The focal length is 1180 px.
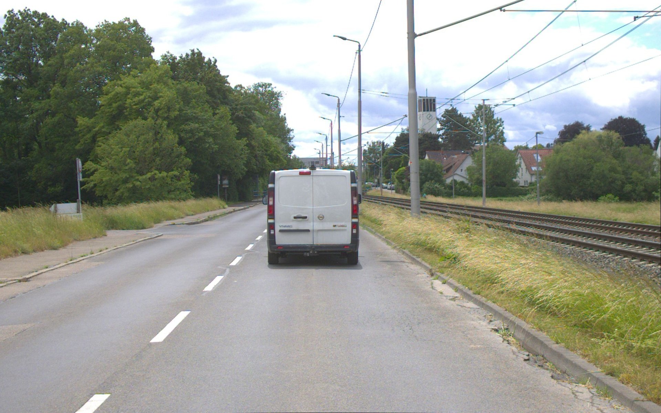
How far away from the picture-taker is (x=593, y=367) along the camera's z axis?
32.5ft

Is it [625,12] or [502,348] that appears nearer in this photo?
[502,348]

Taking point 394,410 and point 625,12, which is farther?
point 625,12

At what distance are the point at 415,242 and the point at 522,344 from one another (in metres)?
13.5

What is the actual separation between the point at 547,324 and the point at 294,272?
10114 mm

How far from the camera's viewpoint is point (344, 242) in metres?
22.7

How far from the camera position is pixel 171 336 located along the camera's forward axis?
12.4 meters

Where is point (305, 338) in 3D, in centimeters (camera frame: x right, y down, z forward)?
(-24, 141, 1222)

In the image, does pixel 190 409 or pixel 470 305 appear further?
pixel 470 305

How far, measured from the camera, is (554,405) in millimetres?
8630

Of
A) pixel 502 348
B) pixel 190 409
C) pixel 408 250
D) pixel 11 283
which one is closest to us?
pixel 190 409

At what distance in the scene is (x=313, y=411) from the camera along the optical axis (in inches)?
328

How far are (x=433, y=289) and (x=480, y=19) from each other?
12.6 m

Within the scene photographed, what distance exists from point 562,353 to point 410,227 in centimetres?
1913

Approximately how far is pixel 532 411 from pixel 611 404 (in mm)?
648

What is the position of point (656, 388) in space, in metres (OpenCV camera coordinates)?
(2.40, 1.35, 8.62)

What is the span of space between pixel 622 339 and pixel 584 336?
83 cm

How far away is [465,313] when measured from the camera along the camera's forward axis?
1497 centimetres

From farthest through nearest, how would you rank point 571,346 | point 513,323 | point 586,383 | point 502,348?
point 513,323 → point 502,348 → point 571,346 → point 586,383

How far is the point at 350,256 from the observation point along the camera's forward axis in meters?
22.6

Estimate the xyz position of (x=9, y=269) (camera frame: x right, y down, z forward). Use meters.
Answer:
(-6.46, 1.36, 23.90)

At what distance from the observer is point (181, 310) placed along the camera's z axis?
15.1 meters

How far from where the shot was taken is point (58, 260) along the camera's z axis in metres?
27.4
